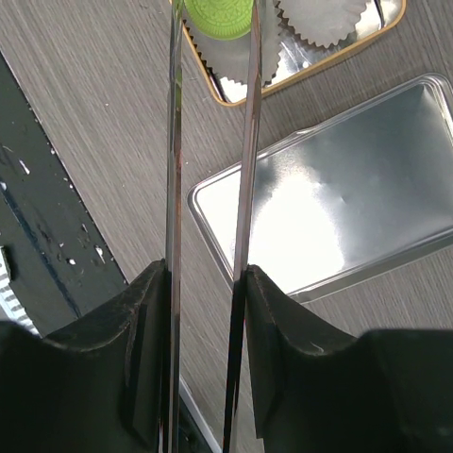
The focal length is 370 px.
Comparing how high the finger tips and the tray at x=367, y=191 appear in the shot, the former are lower.
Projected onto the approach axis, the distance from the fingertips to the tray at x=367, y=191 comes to 11.1 cm.
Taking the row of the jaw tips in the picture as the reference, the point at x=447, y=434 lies below it.
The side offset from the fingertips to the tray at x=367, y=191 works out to 11.4 cm to the right.
